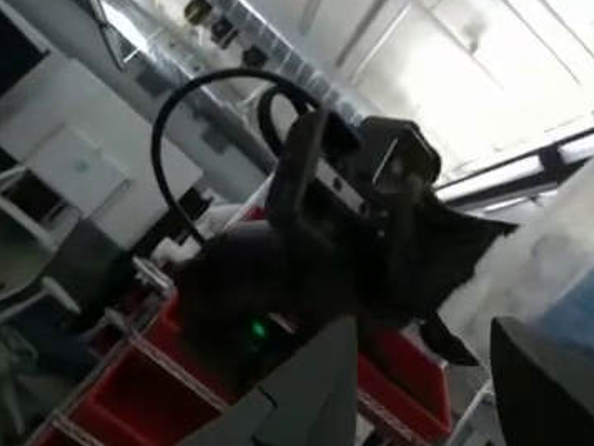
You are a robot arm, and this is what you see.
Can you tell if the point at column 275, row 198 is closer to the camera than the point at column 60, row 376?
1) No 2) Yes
2
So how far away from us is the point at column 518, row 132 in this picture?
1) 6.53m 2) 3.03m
2
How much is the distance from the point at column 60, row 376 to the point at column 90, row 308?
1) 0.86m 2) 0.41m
2
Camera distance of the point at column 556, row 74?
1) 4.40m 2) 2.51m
2
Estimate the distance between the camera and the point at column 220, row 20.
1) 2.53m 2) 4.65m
2
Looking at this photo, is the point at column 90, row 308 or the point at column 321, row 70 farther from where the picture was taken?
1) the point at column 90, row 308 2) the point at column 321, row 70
2
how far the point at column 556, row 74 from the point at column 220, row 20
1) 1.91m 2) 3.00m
2
